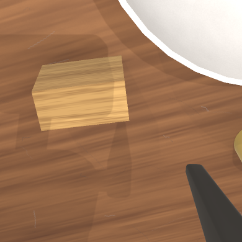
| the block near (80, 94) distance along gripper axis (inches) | 4.6 |
